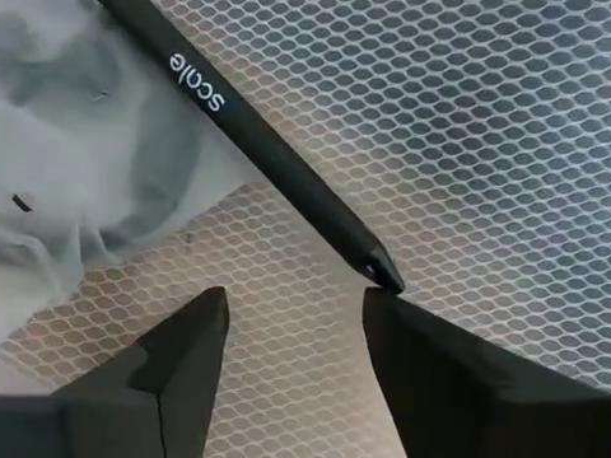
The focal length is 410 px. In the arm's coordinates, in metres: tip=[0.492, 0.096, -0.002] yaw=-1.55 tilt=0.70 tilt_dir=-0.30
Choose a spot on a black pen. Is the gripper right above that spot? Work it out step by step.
Black pen: at (264, 140)
Going straight down, the gripper lands at: (293, 302)
Error right in the image ~ -0.014 m
Error up in the image ~ 0.033 m
Image right, in the arm's axes = (cos(yaw), sin(yaw)) = (cos(-1.55), sin(-1.55)) = (0.021, -1.000)
Image up, in the arm's axes = (-sin(yaw), cos(yaw)) = (1.000, 0.021)
Move = error right * image right + error up * image up = -0.014 * (0.021, -1.000) + 0.033 * (1.000, 0.021) = (0.033, 0.015) m
Target = tip + move = (0.492, 0.096) + (0.033, 0.015) = (0.525, 0.111) m
Distance to move = sqrt(0.033**2 + 0.015**2) = 0.036 m
Lined up (within 0.02 m)? 0.036 >= 0.02, so no
